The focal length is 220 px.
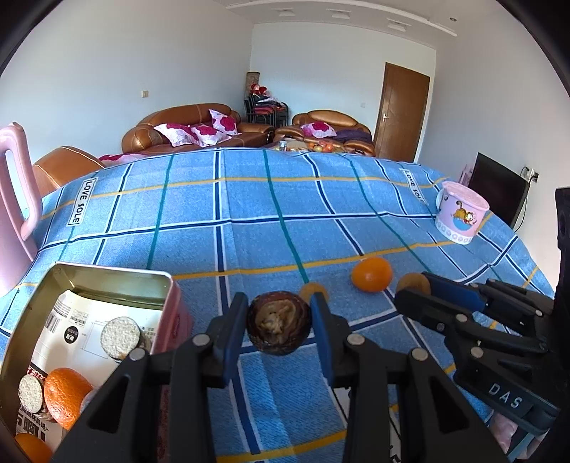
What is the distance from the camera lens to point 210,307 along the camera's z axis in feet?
0.555

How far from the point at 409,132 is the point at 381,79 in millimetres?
1129

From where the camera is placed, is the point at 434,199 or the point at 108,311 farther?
the point at 434,199

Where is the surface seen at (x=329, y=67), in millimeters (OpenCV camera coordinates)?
(928, -3216, 2943)

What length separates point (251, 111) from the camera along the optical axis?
11.035 ft

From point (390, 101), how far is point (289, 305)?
4398 millimetres

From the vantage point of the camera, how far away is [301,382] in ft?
0.410

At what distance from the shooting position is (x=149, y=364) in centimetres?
6.4

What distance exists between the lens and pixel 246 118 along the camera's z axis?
358.0 cm

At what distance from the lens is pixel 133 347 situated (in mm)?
102

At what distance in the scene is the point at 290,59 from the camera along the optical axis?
3.032 meters

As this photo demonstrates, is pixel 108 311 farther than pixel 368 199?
No

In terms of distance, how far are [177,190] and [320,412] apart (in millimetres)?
301

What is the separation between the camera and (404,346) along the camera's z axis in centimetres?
14.7

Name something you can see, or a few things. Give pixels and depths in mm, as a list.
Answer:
- dark brown round fruit [279, 329]: 102 mm
- open pink tin [107, 276]: 136 mm

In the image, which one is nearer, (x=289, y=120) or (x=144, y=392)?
(x=144, y=392)

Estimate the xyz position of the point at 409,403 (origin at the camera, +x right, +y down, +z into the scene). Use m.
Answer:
(0.044, 0.054, 0.048)

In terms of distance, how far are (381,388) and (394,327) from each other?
0.448 ft
